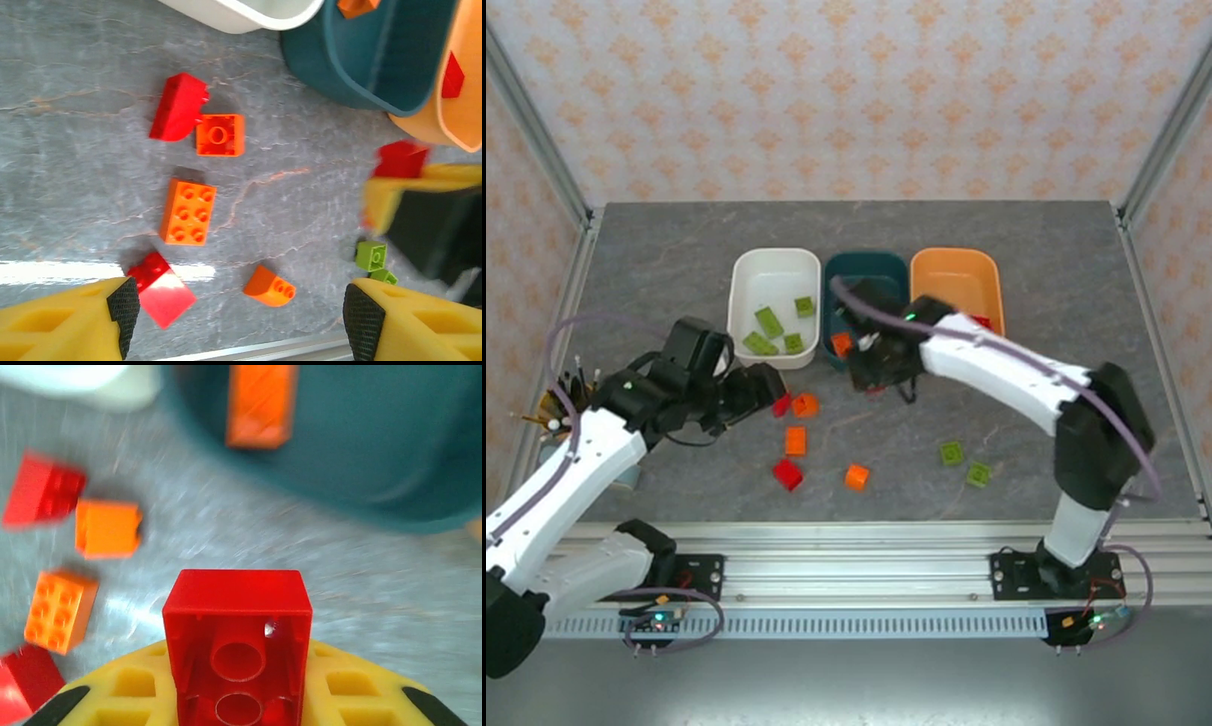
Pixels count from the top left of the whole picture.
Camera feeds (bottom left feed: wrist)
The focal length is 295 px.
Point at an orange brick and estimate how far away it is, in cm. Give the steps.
Position in the image: (260, 407)
Edge pixels: (229, 404), (293, 409)
Span in the image = √((293 − 229)² + (409 − 404)²) = 64 px
True span ≈ 4.0 cm
Distance = focal length × true span / span in the image = 295 × 4.0 / 64 = 18.4 cm
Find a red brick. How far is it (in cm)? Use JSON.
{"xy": [238, 621], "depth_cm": 6.3}
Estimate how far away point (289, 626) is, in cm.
6.4
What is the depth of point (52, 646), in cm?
19.3
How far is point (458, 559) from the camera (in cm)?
18.5
